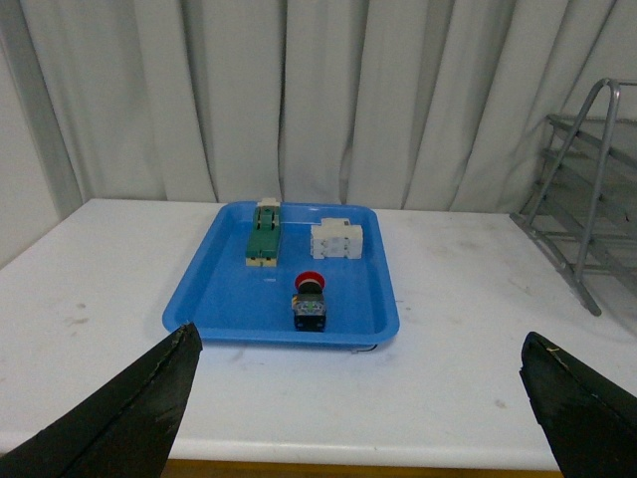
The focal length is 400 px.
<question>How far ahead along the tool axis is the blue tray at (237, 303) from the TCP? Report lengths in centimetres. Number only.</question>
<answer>32.3</answer>
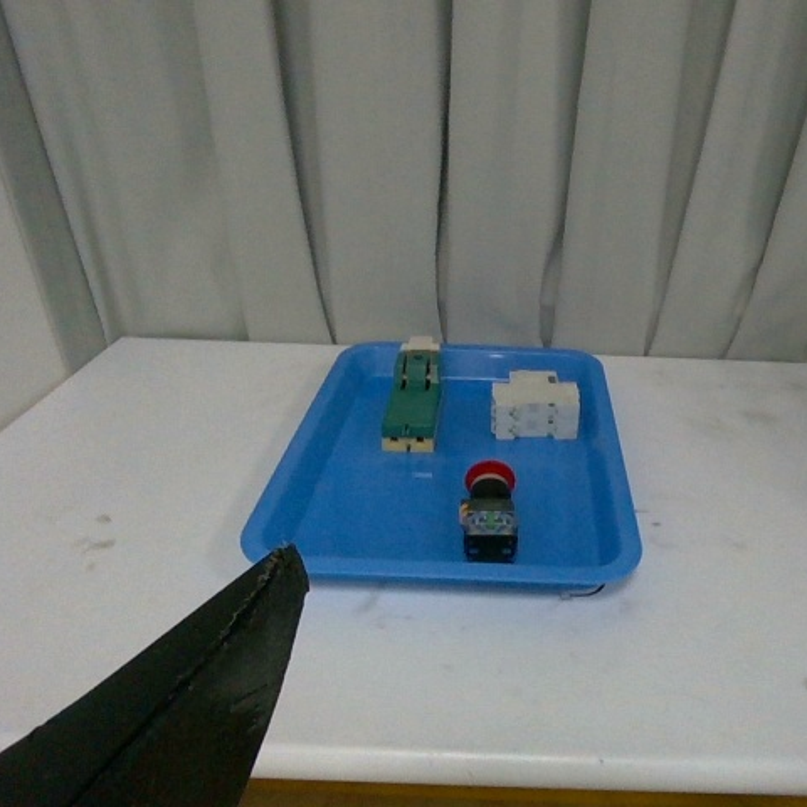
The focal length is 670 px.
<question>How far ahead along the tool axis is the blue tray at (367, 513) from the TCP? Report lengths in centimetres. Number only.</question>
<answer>32.1</answer>
